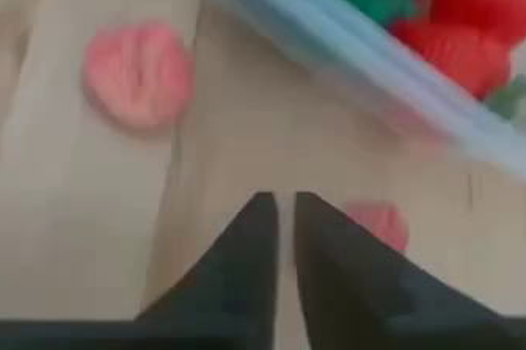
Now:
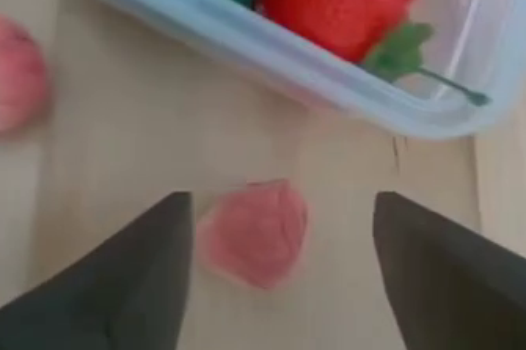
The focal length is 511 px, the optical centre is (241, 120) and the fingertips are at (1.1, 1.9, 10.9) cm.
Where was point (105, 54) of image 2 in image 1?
[234, 71]
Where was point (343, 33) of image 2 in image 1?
[461, 78]
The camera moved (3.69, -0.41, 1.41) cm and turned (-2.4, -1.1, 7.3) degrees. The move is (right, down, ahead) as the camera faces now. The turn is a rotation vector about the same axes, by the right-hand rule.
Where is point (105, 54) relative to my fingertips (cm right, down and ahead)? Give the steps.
Same point in image 1: (234, 71)
Lens distortion: small
With the camera's turn undone = (234, 71) rotated by (2.4, 1.1, -7.3) degrees = (236, 50)
Parallax in x = 236 − 105 = 131 px
Pixels from centre = 236 − 241 = -5 px
Depth = (focal length × move right − pixels from centre × move ahead) ÷ parallax = (511 × 3.69 − (-5) × 1.41) ÷ 131 = (1885.59 − (-7.05)) ÷ 131 = 1892.64 ÷ 131 = 14.4 cm
Right of the camera = (x − centre x) × depth ÷ focal length = (105 − 241) × 14.4 ÷ 511 = -3.8 cm
Down from the camera = (y − centre y) × depth ÷ focal length = (54 − 120) × 14.4 ÷ 511 = -1.9 cm
From the fingertips = (right, down, depth) − fingertips = (-3.8, -1.9, 14.4) − (1.1, 1.9, 10.9) = (-4.9, -3.8, 3.5) cm
Would the fingertips close on that exact spot? no
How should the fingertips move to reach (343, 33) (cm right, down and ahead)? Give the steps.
Same point in image 1: (461, 78)
Lens distortion: small
With the camera's turn undone = (461, 78) rotated by (2.4, 1.1, -7.3) degrees = (465, 27)
Parallax in x = 465 − 343 = 122 px
Pixels from centre = 465 − 241 = 224 px
Depth = (focal length × move right − pixels from centre × move ahead) ÷ parallax = (511 × 3.69 − 224 × 1.41) ÷ 122 = (1885.59 − 315.84) ÷ 122 = 1569.75 ÷ 122 = 12.9 cm
Right of the camera = (x − centre x) × depth ÷ focal length = (343 − 241) × 12.9 ÷ 511 = 2.6 cm
Down from the camera = (y − centre y) × depth ÷ focal length = (33 − 120) × 12.9 ÷ 511 = -2.2 cm
From the fingertips = (right, down, depth) − fingertips = (2.6, -2.2, 12.9) − (1.1, 1.9, 10.9) = (1.5, -4.1, 2.0) cm
Would the fingertips close on that exact spot? no
